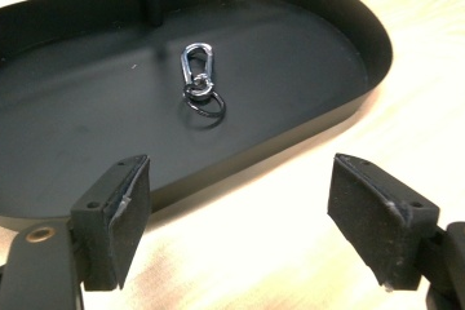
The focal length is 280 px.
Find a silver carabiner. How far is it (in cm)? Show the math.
Pixel: (200, 82)
Edges: (184, 72), (211, 71)
Size in the image = sqrt((211 - 184)^2 + (72 - 71)^2) = 27 px
True size ≈ 1.9 cm
Depth = focal length * true size / size in the image = 280 * 1.9 / 27 = 19.7 cm
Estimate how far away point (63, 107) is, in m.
0.172
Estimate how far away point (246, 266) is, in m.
0.140
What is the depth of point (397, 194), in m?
0.072
